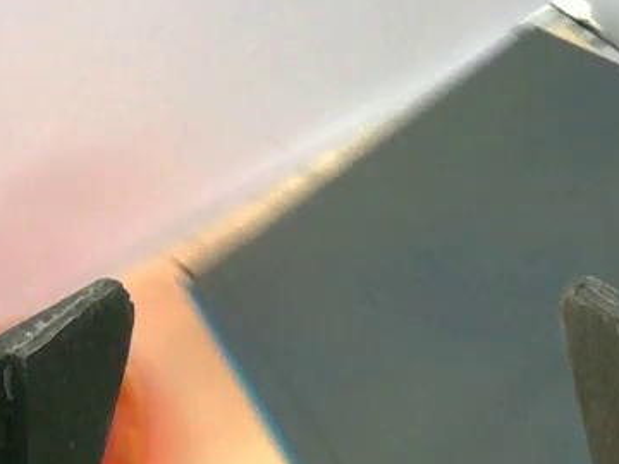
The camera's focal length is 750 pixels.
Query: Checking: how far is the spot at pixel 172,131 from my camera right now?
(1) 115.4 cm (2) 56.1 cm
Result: (2)
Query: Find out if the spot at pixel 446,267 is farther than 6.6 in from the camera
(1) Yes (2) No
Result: (1)
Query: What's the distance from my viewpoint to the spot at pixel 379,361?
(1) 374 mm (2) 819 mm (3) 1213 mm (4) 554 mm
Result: (1)
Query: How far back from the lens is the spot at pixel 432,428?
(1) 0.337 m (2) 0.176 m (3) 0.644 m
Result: (1)
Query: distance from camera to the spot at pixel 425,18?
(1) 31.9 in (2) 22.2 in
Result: (2)
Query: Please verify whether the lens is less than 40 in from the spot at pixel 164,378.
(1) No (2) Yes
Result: (2)
